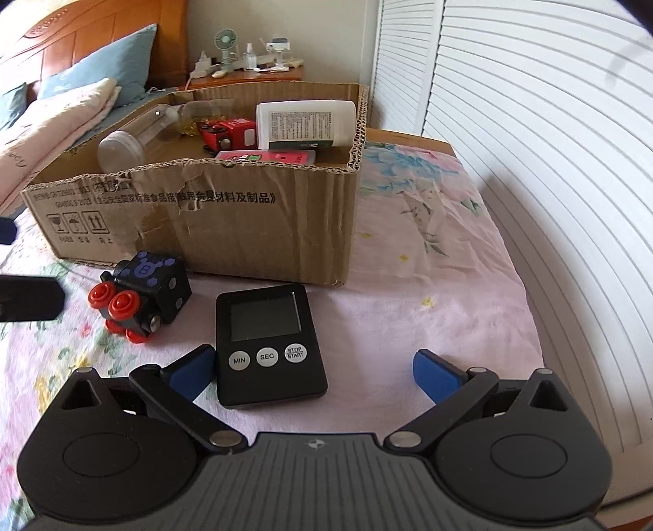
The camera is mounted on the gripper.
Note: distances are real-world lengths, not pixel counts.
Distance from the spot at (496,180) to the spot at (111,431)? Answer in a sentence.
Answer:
As the crow flies, the spot at (111,431) to the spot at (496,180) is 51.1 cm.
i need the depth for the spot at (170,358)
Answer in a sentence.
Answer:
From the viewpoint of this photo, the spot at (170,358) is 15.1 cm away.
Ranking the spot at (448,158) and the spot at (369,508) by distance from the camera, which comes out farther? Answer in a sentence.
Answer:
Between the spot at (448,158) and the spot at (369,508), the greater distance from the camera belongs to the spot at (448,158).
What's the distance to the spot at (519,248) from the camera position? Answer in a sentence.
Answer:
Relative to the camera, the spot at (519,248) sits at a depth of 35.6 cm.
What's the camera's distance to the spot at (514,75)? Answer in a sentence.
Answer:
The range from the camera to the spot at (514,75) is 29.3 cm.
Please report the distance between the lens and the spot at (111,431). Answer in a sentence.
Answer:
The z-distance from the camera to the spot at (111,431) is 5.0 cm.
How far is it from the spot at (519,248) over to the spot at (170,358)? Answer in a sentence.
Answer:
The spot at (519,248) and the spot at (170,358) are 42.6 cm apart.
